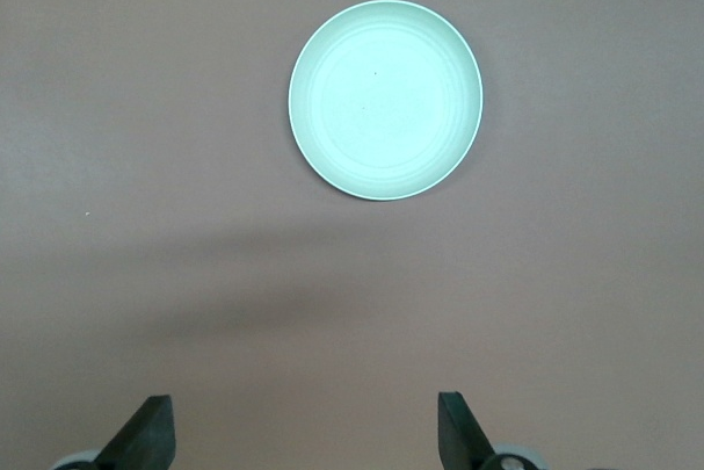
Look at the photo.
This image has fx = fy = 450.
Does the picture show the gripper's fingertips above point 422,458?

Yes.

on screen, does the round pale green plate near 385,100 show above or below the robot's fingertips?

In the shot, the round pale green plate near 385,100 is above the robot's fingertips.

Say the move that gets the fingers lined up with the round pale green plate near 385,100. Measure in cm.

7.4 centimetres right and 18.0 centimetres up.

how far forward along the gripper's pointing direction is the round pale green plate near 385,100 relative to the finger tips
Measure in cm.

I'd say 39.2 centimetres.

